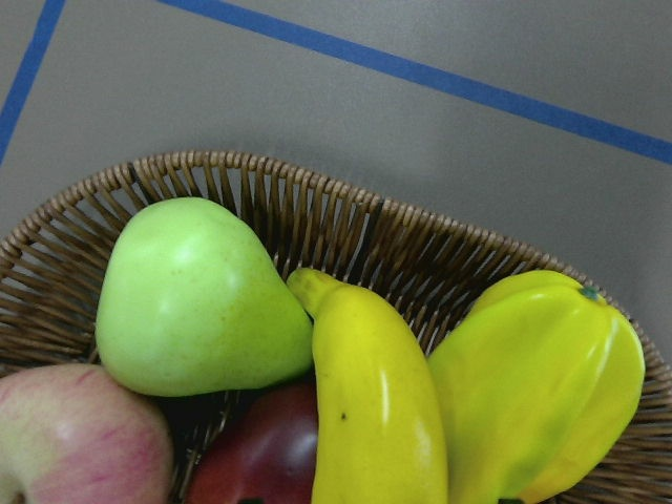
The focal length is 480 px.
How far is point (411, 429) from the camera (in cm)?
14.0
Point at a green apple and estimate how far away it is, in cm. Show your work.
Position in the image: (200, 315)
Endpoints: (190, 197), (209, 391)
Size in pixels = √((209 − 190)² + (391 − 197)²) = 195 px
Real size ≈ 7.0 cm
Distance = focal length × real size ÷ size in pixels = 480 × 7.0 ÷ 195 = 17.2 cm
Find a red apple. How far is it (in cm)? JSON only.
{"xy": [259, 461], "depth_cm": 16.2}
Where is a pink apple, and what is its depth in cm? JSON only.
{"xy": [85, 441], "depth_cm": 15.8}
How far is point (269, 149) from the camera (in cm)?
23.9
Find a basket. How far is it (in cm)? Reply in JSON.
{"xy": [427, 261], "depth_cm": 20.4}
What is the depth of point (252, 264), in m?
0.169
